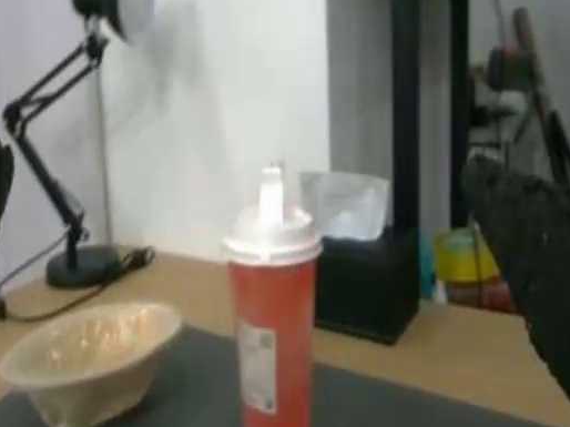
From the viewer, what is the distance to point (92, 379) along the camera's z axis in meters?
0.525

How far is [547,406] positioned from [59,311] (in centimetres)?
67.7

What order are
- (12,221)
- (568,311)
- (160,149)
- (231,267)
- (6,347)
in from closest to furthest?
(568,311), (231,267), (6,347), (160,149), (12,221)

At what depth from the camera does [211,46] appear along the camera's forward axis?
3.341ft

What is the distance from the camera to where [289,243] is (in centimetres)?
45.5

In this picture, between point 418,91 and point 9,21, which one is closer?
point 418,91

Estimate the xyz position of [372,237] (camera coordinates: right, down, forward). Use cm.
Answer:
(12.1, 2.5, 81.5)

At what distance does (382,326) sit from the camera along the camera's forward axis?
2.506 feet

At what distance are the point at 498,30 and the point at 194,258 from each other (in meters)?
2.256

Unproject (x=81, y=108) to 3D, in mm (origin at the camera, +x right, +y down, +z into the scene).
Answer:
(-454, -176, 1139)

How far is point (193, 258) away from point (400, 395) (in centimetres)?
53.0

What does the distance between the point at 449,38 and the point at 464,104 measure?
13.6cm

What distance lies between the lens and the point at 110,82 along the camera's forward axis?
115.0 centimetres

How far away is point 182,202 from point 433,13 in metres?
0.774

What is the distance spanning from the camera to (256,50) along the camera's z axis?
0.974 metres

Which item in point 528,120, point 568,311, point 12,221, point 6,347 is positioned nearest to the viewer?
point 568,311

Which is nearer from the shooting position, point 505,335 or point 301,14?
point 505,335

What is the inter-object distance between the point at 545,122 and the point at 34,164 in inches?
94.76

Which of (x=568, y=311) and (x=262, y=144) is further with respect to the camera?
(x=262, y=144)

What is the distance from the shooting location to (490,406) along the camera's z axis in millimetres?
639

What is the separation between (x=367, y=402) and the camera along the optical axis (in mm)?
645

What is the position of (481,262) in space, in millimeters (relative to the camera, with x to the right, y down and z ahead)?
(366, 67, 1106)

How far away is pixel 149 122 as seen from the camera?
1.114m
